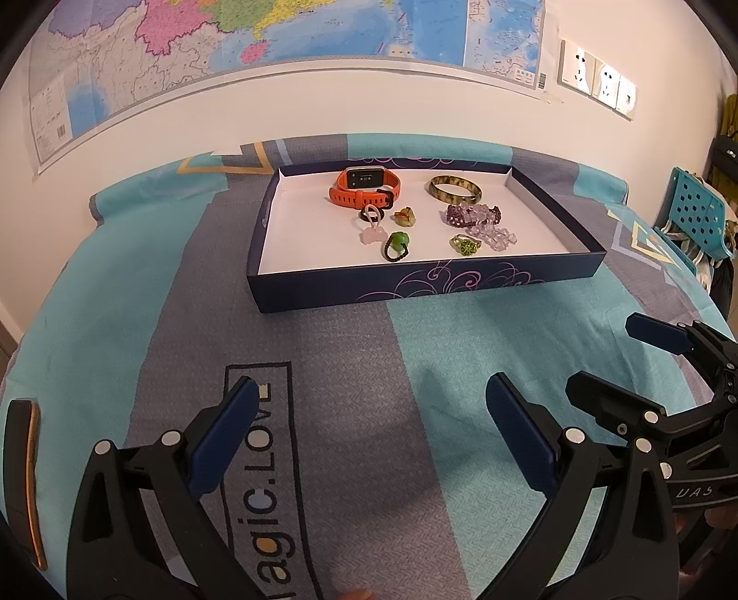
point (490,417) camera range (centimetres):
13.0
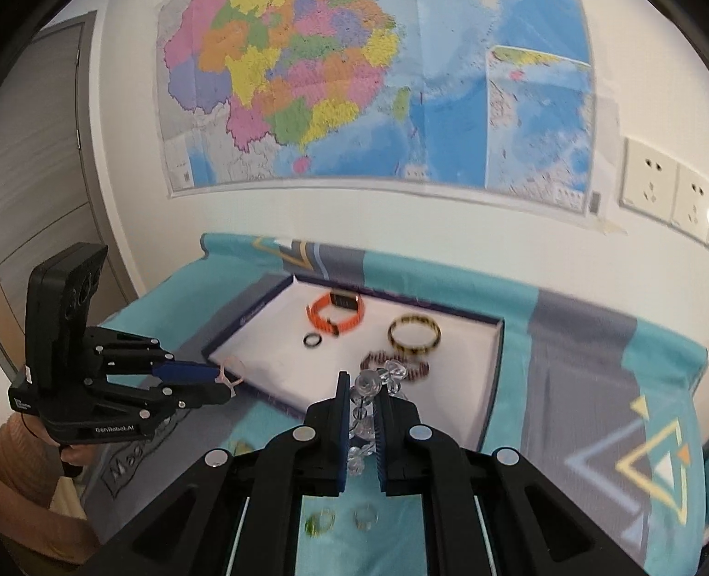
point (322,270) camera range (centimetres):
47.1
